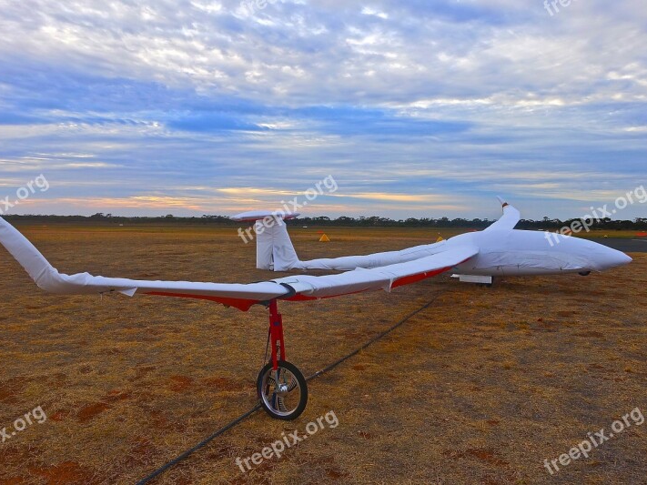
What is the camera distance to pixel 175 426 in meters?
5.10

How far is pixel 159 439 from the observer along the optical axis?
189 inches

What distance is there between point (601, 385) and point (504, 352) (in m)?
1.69

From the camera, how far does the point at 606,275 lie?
59.8 ft

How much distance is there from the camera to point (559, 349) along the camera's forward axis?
8107 millimetres

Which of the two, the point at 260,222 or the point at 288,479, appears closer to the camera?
the point at 288,479

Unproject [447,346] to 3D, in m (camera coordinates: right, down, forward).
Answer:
(2.32, 1.95, 8.40)

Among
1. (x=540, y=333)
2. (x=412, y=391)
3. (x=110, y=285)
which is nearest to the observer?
(x=110, y=285)

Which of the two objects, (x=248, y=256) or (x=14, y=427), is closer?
(x=14, y=427)

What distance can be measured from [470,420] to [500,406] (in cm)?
67

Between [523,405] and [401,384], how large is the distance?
5.23 ft

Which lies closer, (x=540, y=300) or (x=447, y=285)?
(x=540, y=300)

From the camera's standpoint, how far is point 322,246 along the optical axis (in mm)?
34667

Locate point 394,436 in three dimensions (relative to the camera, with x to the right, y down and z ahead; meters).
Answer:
(0.78, 2.14, 4.91)

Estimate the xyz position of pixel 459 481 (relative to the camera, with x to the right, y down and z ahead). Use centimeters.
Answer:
(124, 220, 410)

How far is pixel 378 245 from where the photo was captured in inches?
1434

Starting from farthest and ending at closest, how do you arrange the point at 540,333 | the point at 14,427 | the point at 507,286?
the point at 507,286 → the point at 540,333 → the point at 14,427

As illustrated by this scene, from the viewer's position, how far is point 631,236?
54.5m

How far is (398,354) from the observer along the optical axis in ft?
26.0

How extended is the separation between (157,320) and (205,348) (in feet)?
8.56

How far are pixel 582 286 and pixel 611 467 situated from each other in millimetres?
12563

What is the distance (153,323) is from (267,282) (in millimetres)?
5477

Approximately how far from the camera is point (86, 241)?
37.7 meters
